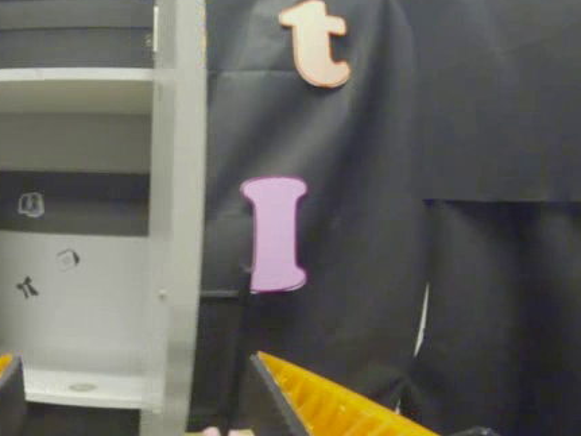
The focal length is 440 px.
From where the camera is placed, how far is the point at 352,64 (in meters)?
1.049

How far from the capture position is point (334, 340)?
1.037m

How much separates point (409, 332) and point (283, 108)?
72.0 centimetres

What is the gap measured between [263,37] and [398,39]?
383 millimetres

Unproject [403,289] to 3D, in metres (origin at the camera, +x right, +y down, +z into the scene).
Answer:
(0.303, 0.204, 1.084)

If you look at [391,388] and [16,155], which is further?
[391,388]

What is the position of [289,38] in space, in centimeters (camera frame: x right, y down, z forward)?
(2.6, -50.2, 100.9)

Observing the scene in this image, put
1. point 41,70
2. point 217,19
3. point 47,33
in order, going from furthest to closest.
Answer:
point 217,19, point 47,33, point 41,70

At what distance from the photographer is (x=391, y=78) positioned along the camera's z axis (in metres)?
1.073

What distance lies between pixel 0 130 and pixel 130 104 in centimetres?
26.1

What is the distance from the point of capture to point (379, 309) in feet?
3.502

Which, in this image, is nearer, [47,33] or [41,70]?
[41,70]

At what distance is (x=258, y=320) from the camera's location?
0.979 metres

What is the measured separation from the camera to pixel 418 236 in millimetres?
1093

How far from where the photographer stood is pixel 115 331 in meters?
0.711

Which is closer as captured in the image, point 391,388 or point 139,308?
point 139,308

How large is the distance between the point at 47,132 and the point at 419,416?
121.8cm

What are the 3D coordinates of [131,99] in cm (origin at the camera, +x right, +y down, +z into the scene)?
(-21.1, -18.7, 54.2)

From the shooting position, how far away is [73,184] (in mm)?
660

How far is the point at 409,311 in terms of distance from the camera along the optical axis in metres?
1.093

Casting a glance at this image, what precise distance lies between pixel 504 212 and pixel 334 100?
52.5 cm

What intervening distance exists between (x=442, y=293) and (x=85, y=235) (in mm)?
850

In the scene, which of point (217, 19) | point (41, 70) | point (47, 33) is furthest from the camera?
point (217, 19)
